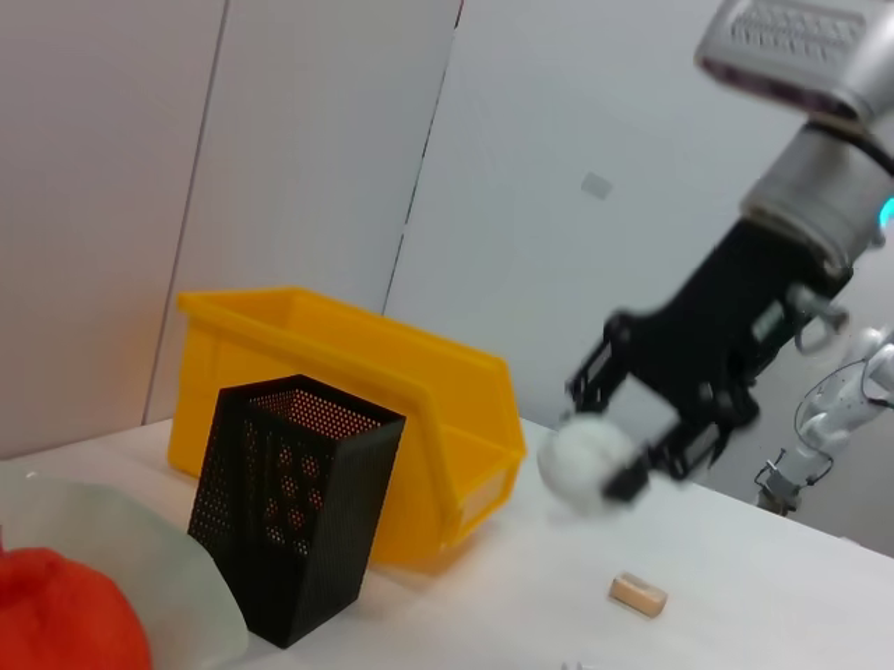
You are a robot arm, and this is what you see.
I'm about to grab the pen holder. How wide is it? My estimate is 0.096 meters.
depth from camera for the pen holder Roughly 0.399 meters from the viewpoint.
From this vantage point, how far off is the tan eraser? That's 0.557 meters.
distance from camera to the yellow bin? 0.611 meters.
